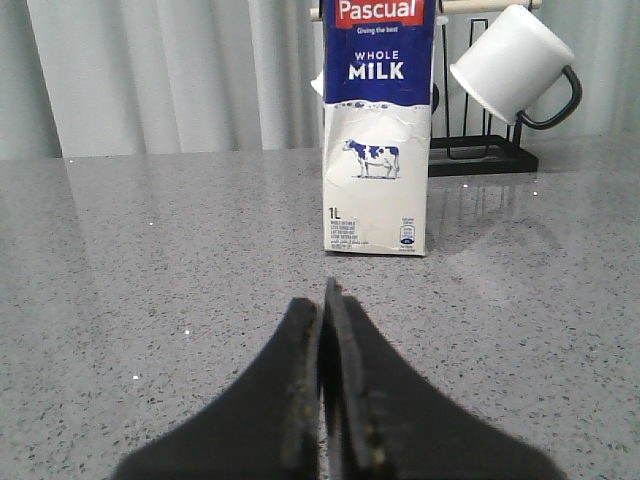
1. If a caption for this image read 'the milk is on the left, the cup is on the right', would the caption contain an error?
no
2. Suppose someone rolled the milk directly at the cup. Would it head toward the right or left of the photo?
right
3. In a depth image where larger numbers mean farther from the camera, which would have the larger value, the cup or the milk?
the cup
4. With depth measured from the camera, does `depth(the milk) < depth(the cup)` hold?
yes
